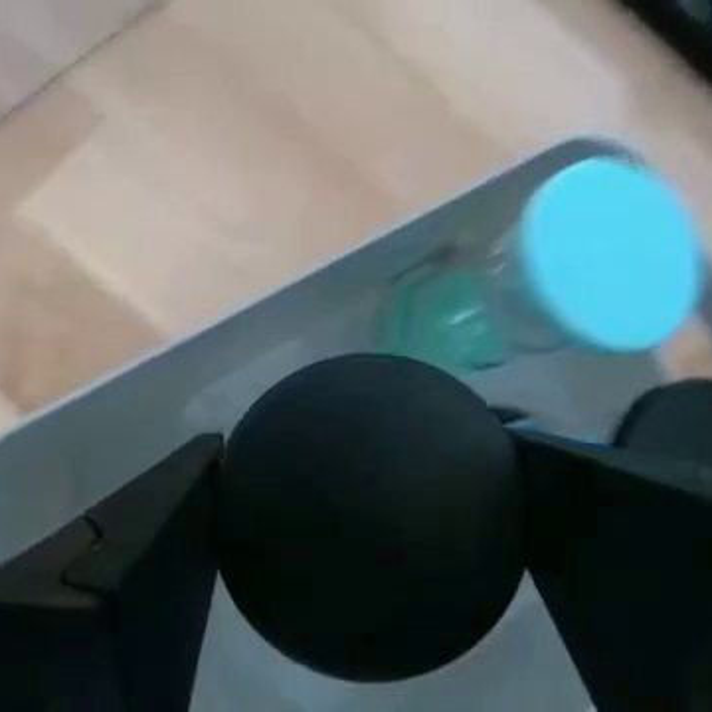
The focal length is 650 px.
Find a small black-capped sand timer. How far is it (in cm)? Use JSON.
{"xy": [368, 509], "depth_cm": 9.0}
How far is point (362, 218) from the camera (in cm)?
24.0
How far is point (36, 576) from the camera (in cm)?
6.1
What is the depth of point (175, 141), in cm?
22.7
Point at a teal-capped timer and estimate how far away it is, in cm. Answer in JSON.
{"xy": [610, 250], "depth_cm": 14.0}
